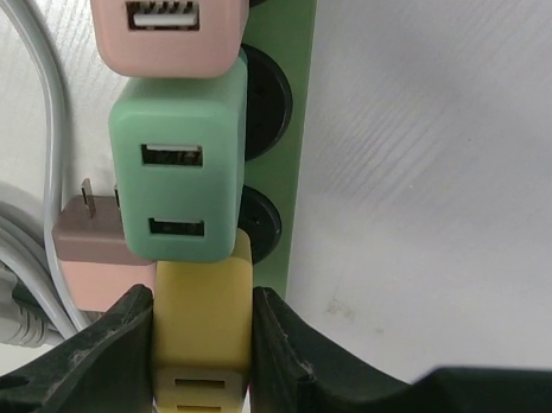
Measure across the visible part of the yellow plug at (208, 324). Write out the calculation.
Physical span ≈ 2.3 cm
Edges: (154, 323), (250, 326)
Span in pixels = √((250 - 154)² + (326 - 323)²) = 96 px
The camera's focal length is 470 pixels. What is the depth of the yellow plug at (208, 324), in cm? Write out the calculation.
Depth = focal length × physical span / span in pixels = 470 × 2.3 / 96 = 11.3 cm
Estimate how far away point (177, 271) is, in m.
0.119
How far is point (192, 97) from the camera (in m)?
0.089
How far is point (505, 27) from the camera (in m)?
0.140
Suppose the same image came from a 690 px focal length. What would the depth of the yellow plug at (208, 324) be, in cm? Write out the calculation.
Depth = focal length × physical span / span in pixels = 690 × 2.3 / 96 = 16.5 cm
